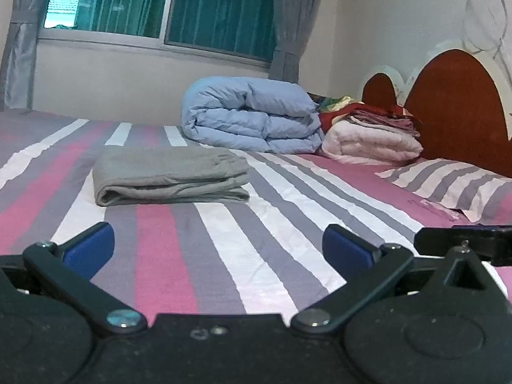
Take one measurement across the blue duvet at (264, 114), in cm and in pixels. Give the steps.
True size ≈ 53.2 cm
Edge pixels: (182, 107), (319, 120)
Size in the image = √((319 - 182)² + (120 - 107)²) = 138 px
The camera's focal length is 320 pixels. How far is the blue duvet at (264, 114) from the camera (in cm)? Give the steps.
Depth = focal length · true size / size in the image = 320 · 53.2 / 138 = 123.4 cm
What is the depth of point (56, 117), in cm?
123.2
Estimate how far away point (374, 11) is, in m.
1.711
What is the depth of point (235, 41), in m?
2.050
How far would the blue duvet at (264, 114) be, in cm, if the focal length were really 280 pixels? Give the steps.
Depth = focal length · true size / size in the image = 280 · 53.2 / 138 = 107.9 cm
